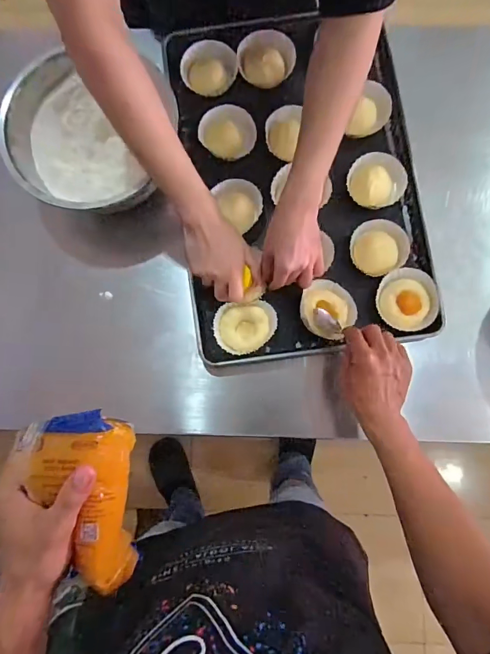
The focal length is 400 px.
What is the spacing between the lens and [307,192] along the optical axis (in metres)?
0.574

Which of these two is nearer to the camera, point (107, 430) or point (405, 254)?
point (107, 430)

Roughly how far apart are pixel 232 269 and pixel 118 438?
33.6 centimetres

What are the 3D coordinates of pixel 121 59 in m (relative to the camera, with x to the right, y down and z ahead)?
(-0.146, -0.317, 0.480)

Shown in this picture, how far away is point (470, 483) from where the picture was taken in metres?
1.661

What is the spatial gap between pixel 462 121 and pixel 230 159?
4.336 ft

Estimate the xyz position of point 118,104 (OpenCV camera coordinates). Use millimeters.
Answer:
(-155, -274, 497)

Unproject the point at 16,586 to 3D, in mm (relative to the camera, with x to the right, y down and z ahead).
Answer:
(-184, 209, 325)

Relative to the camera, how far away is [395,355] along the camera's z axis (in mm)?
553

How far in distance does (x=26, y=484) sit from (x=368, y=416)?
39.2 centimetres

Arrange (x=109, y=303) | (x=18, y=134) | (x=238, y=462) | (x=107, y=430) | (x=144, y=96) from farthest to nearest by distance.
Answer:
(x=238, y=462)
(x=109, y=303)
(x=18, y=134)
(x=144, y=96)
(x=107, y=430)

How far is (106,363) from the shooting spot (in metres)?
0.790

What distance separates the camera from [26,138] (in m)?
0.652

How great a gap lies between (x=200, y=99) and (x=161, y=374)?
510mm

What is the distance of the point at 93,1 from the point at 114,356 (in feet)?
1.781

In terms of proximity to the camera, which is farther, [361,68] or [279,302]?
[279,302]

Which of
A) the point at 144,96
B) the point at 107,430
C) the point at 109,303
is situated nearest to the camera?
the point at 107,430

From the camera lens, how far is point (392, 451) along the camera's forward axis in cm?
50.2

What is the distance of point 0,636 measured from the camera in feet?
1.051

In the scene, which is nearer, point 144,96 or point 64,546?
point 64,546

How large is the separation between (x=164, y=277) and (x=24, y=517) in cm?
46.4

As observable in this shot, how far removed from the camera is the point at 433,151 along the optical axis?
1706mm

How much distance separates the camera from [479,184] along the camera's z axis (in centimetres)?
164.0
